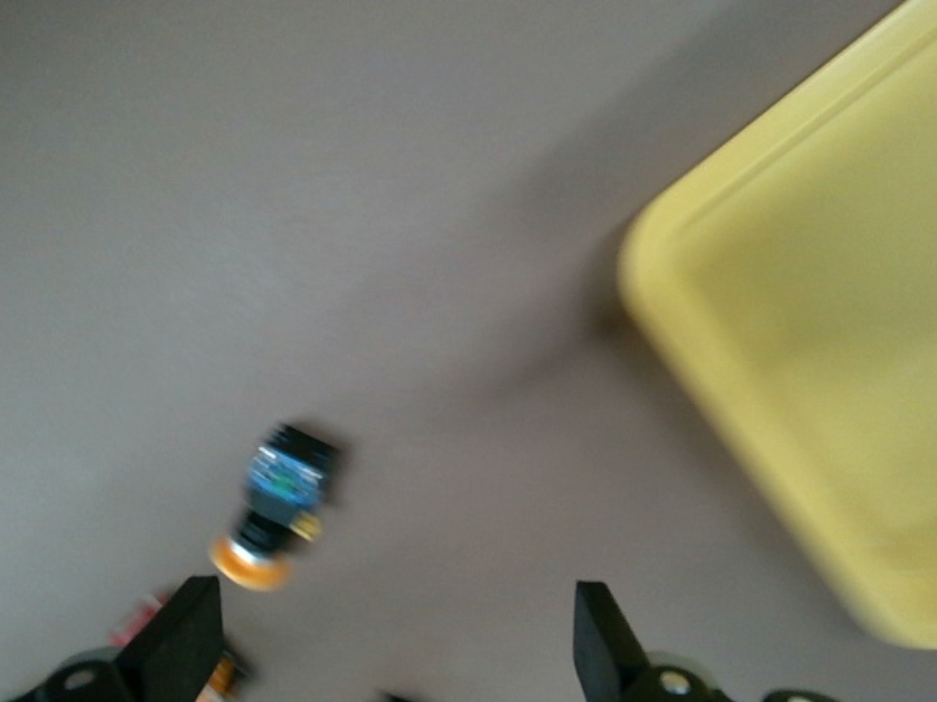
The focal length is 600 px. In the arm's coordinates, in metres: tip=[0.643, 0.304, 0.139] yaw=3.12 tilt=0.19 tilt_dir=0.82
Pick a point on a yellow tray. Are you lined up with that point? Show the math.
Yellow tray: at (779, 272)
Where the gripper would land: (455, 420)
Offset right in the picture ≈ 0.143 m
Offset up in the picture ≈ 0.074 m
Picture right, in the arm's axes = (cos(yaw), sin(yaw)) = (cos(3.12), sin(3.12)) = (-1.000, 0.022)
Picture up, in the arm's axes = (-sin(yaw), cos(yaw)) = (-0.022, -1.000)
Move = offset right · picture right + offset up · picture up = 0.143 · (-1.000, 0.022) + 0.074 · (-0.022, -1.000) = (-0.145, -0.071) m
Goal = tip + move = (0.643, 0.304) + (-0.145, -0.071) = (0.498, 0.233) m
Distance to move = √((-0.145)² + (-0.071)²) = 0.161 m
Lined up (within 0.02 m)? 0.161 ≥ 0.02, so no
